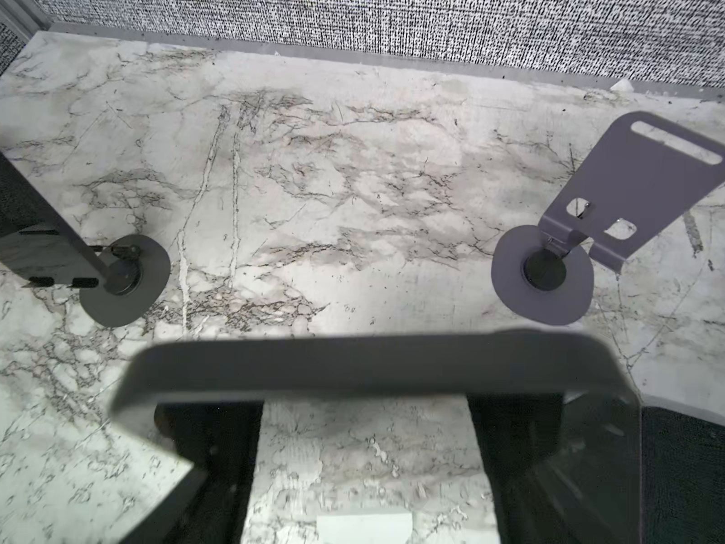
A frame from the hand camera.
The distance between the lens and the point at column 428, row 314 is 0.26 m.
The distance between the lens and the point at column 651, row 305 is 0.25 m.
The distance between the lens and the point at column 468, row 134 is 0.31 m.
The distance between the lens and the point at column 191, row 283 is 0.29 m.
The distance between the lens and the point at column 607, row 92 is 0.32 m.
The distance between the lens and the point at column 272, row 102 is 0.35 m.
